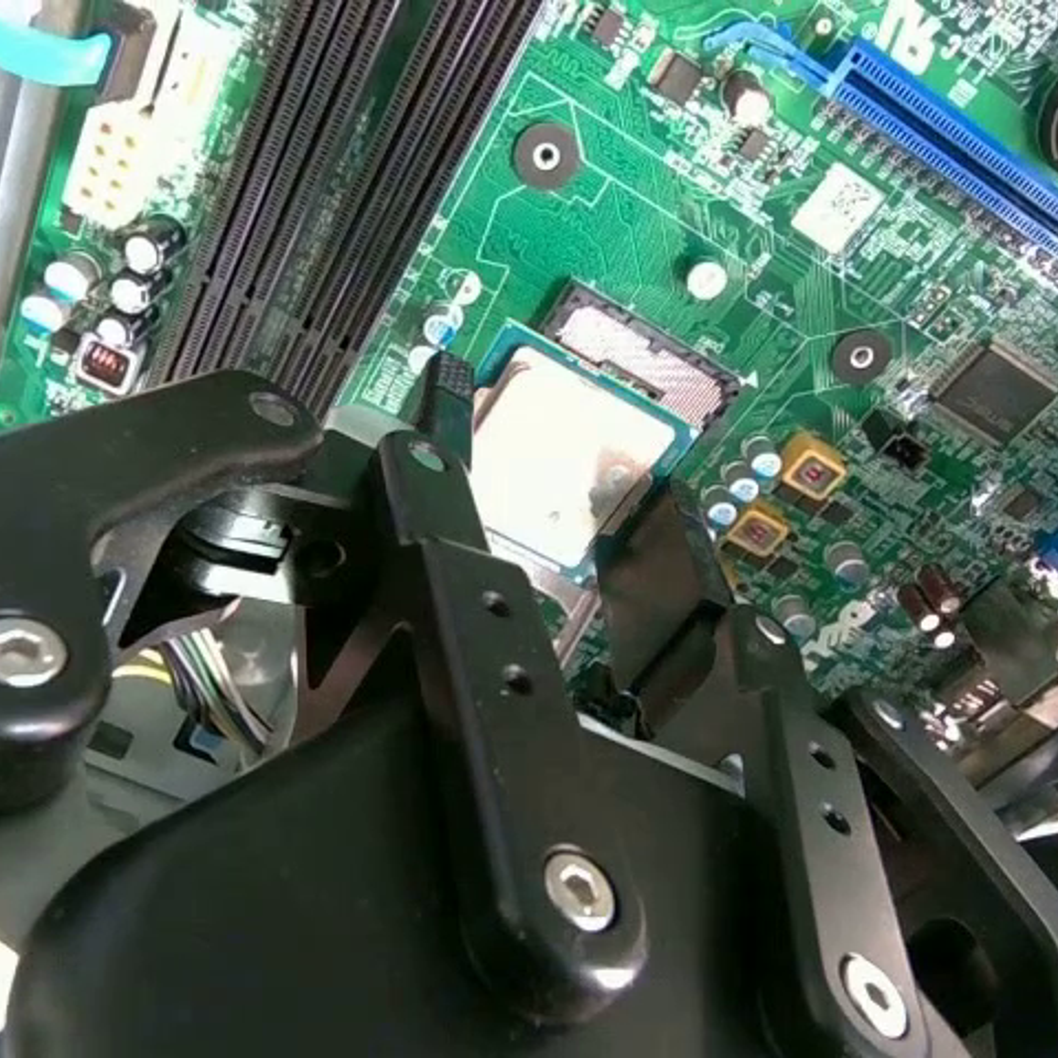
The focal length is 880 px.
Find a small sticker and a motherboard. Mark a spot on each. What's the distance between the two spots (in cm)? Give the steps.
Small sticker: pixel (845, 199), depth ~ 15.9 cm
Motherboard: pixel (854, 270), depth ~ 16.6 cm
Difference in the image plane ~ 1.2 cm
Depth difference = 16.6 - 15.9 = 0.7 cm
Straight-line distance = sqrt(difference in the image plane**2 + depth difference**2) = sqrt(1.2**2 + 0.7**2) = 1.4 cm
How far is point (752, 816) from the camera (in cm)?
9.0
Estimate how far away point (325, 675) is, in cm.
10.6
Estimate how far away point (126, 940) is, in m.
0.05
